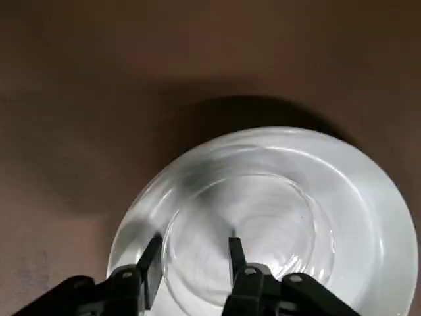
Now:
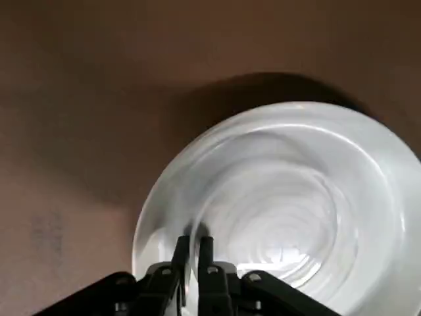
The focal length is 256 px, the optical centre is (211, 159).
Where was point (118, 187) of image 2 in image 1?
[103, 223]
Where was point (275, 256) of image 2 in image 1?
hidden
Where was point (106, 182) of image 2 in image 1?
[92, 219]
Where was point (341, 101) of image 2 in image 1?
[323, 129]
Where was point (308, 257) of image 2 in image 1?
hidden
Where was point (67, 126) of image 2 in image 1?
[50, 166]
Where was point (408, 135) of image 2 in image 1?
[390, 159]
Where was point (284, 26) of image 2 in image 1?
[263, 59]
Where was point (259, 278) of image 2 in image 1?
on the gripper
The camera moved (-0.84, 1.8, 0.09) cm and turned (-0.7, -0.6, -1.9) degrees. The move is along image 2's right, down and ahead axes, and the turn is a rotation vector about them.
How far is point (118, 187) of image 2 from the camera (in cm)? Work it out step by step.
Match in image 1: (103, 223)
Lens distortion: small
Without the rotation = (103, 223) rotated by (0.7, 0.6, 1.9) degrees = (104, 216)
Parallax in y = 216 − 187 = 29 px
Pixels from centre = 216 − 159 = 57 px
Depth = (focal length × move down − pixels from centre × move ahead) ÷ parallax = (256 × 1.8 − 57 × 0.09) ÷ 29 = (460.8 − 5.13) ÷ 29 = 455.67 ÷ 29 = 15.7 cm
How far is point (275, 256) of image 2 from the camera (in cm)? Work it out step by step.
Match in image 1: hidden, so can't triangulate
Estimated depth ≈ 16.7 cm
